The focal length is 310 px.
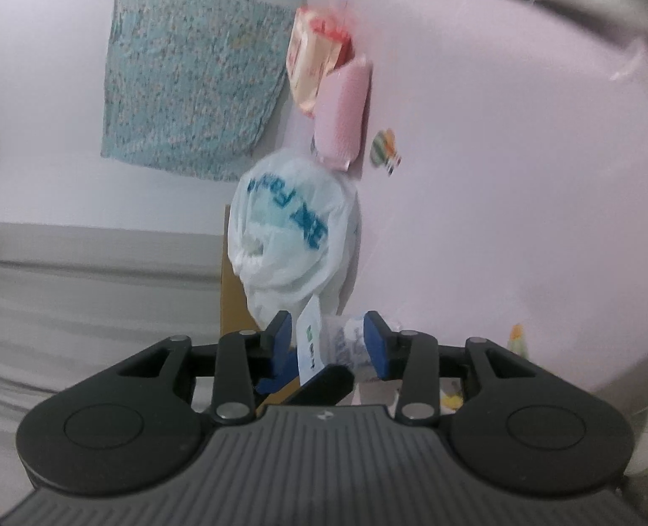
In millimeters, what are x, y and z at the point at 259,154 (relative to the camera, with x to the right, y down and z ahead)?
(-415, -694, 1898)

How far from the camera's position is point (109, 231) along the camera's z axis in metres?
1.57

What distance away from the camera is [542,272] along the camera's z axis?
0.10m

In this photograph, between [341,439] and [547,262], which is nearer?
[341,439]

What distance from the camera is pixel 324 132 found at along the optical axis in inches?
10.32

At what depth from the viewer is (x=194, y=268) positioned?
174.5 centimetres

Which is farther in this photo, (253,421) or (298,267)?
(298,267)

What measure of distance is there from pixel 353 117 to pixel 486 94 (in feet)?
0.44

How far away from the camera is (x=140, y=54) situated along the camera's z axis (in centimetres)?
122.2

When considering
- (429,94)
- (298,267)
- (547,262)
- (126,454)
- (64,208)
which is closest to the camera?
(126,454)

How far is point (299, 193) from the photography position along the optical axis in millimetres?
257

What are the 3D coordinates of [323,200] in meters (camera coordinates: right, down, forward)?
(0.000, -0.051, 0.250)

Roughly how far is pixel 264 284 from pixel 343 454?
222mm

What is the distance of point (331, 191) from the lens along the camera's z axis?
253mm

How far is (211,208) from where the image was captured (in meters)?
1.82

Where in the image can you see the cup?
(333, 339)

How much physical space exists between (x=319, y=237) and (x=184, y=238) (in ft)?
5.33

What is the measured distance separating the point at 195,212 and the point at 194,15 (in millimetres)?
1172
